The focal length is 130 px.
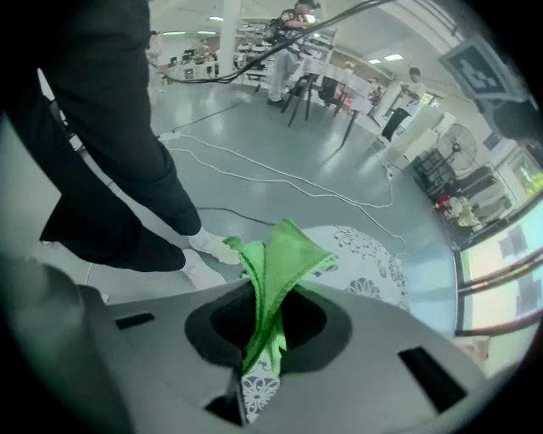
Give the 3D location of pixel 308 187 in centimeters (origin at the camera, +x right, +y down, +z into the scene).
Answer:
(26.2, -18.7, 86.3)

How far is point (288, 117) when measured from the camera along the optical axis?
4.996 feet

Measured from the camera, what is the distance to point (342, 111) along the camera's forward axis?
80.76 inches

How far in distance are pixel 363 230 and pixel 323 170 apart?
1.848 feet

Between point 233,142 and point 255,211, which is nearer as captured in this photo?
point 255,211

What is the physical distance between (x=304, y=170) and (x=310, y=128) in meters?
0.96

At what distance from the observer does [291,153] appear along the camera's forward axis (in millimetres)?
1055

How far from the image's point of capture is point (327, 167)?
103.2 centimetres

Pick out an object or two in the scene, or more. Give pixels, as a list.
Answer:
- crumpled bright green cloth (276, 263)

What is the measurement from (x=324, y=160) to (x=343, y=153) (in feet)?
1.33

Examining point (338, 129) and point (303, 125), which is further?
point (338, 129)

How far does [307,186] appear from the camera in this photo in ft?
2.83

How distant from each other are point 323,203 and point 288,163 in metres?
0.42

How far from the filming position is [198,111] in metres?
1.28

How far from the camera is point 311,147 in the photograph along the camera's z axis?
1.17 m

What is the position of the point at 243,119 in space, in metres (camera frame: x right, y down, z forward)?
(-0.332, -1.131, 1.302)

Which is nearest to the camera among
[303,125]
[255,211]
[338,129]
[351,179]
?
[255,211]

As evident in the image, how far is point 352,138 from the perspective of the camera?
1.59 metres
